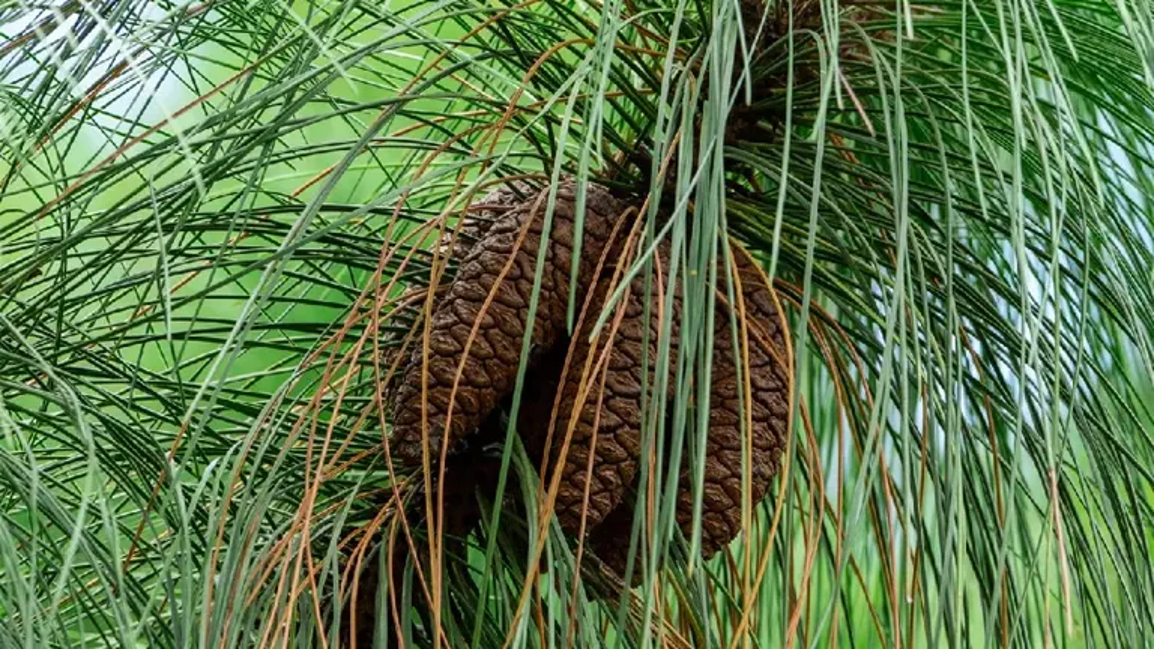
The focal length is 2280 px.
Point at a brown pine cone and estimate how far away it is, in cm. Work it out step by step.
Pixel: (735, 409)
Edge pixels: (717, 550), (756, 265)
Span in the image = √((756 - 717)² + (550 - 265)²) = 288 px
True span ≈ 11.0 cm
Depth = focal length · true span / span in the image = 2280 · 11.0 / 288 = 87.1 cm
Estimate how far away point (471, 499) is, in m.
0.910
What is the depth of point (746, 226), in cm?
91.4
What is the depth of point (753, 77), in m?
0.895
